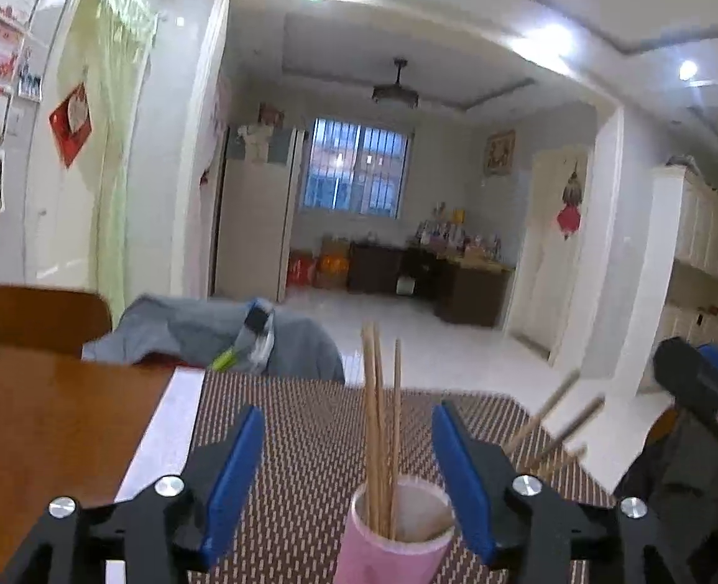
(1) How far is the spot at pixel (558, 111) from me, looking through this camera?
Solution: ~3.21 m
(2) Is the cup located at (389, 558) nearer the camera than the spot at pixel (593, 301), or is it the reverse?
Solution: the cup located at (389, 558)
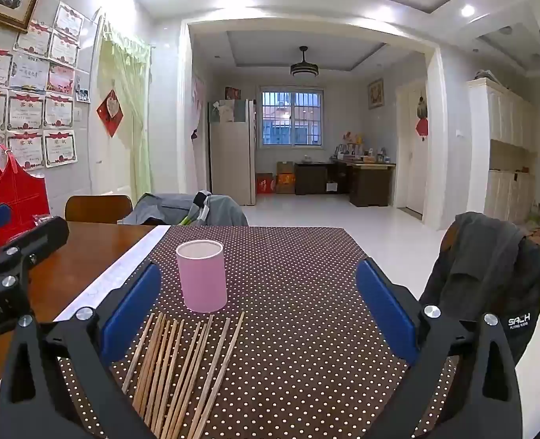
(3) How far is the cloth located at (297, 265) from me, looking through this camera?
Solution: ~0.58 m
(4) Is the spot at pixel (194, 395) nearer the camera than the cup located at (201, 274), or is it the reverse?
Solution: the spot at pixel (194, 395)
